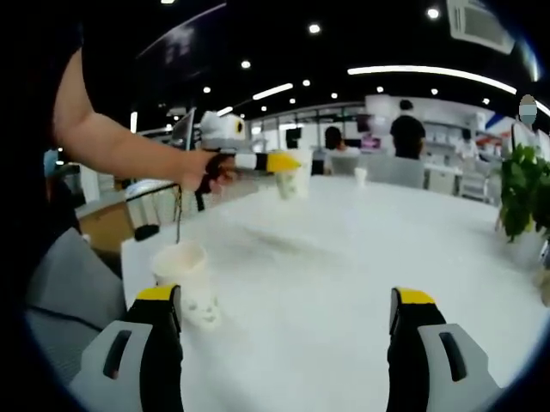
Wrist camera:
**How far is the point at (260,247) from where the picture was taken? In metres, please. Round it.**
roughly 0.41 m

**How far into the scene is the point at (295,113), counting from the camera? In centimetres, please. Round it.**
roughly 535 cm

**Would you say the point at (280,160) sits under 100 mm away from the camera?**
no

